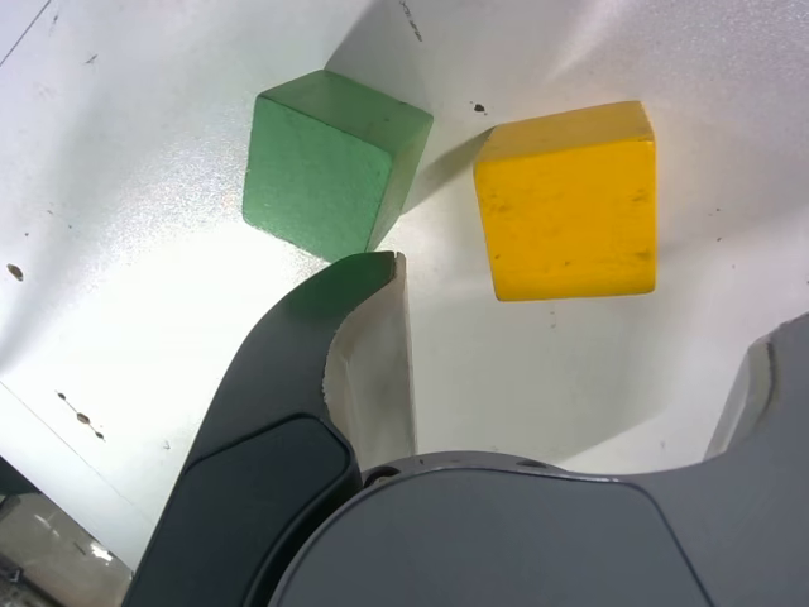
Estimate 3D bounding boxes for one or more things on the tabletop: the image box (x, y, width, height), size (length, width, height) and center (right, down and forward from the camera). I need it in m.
1. yellow cube: [474, 101, 182, 200]; [0.038, 0.038, 0.043]; [0.044, -0.030, 0.132] m
2. green cube: [243, 71, 189, 191]; [0.041, 0.038, 0.042]; [-0.018, -0.042, 0.148] m

